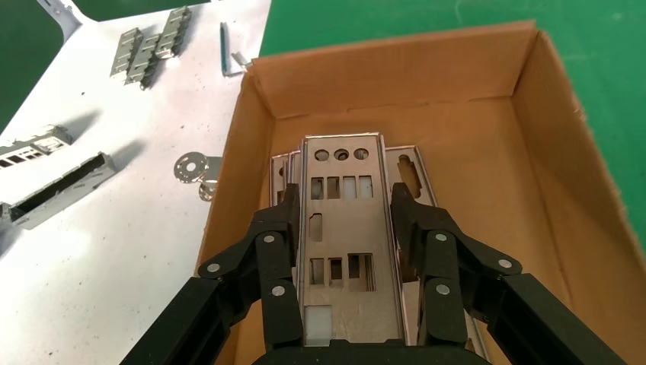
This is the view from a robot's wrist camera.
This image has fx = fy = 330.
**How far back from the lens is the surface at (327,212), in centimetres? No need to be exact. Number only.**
17

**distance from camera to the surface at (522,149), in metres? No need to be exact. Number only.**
0.21

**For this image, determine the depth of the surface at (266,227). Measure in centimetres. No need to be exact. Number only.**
13

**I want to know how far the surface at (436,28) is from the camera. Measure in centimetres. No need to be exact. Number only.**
28

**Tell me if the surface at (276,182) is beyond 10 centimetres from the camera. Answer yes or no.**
yes

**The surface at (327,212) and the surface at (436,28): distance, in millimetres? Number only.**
205

